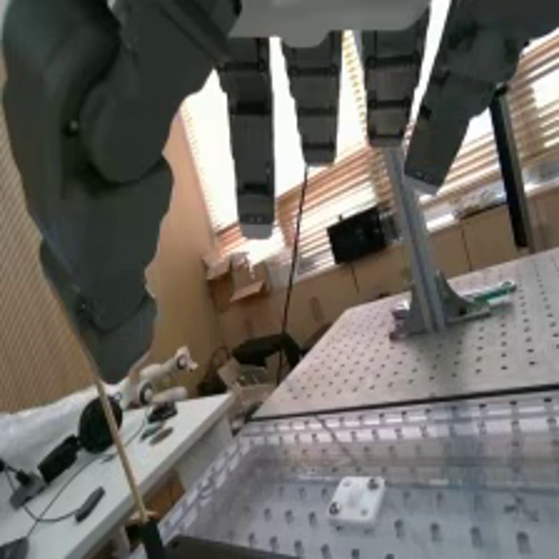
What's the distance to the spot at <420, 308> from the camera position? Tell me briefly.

The depth is 53.7 cm.

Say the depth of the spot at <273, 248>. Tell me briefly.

Approximately 343.7 cm.

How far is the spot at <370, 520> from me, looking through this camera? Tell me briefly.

About 25.4 cm from the camera.

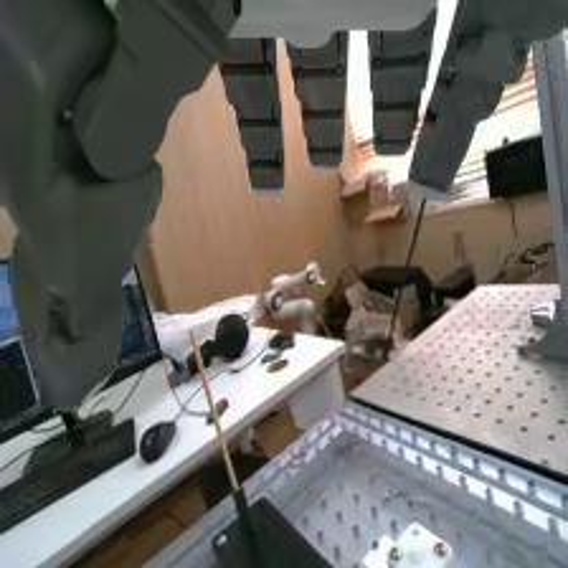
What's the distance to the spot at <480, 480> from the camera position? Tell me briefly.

The depth is 33.2 cm.

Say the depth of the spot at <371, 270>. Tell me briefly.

Approximately 290.5 cm.

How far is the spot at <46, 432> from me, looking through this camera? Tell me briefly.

About 104.5 cm from the camera.

